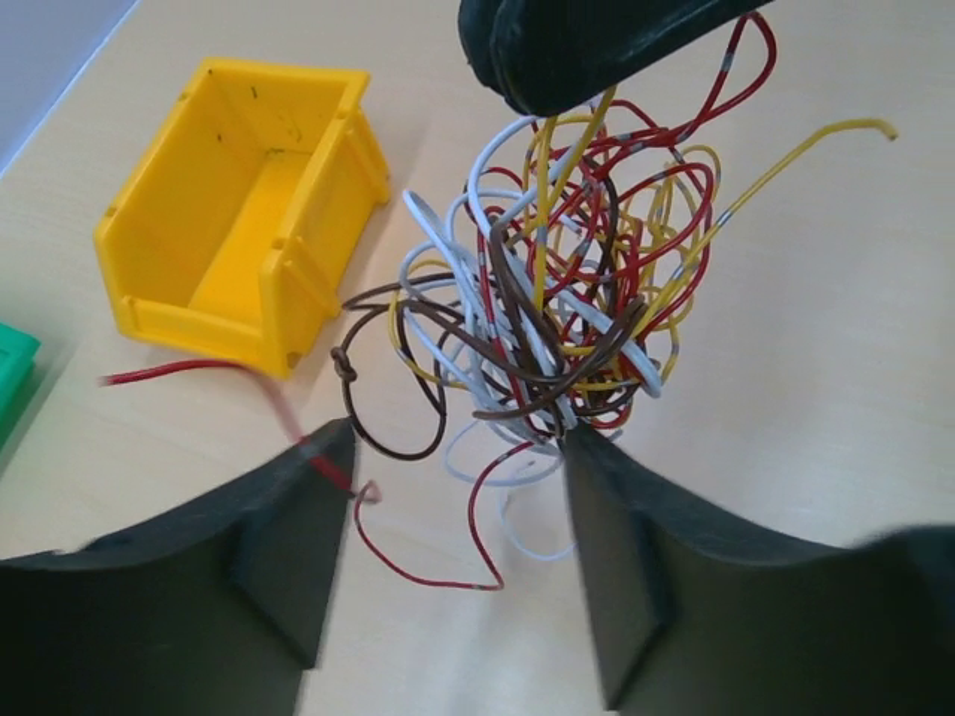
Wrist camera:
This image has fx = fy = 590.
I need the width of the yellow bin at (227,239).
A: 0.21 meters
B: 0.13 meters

B

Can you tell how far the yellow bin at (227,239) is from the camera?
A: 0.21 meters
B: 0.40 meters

B

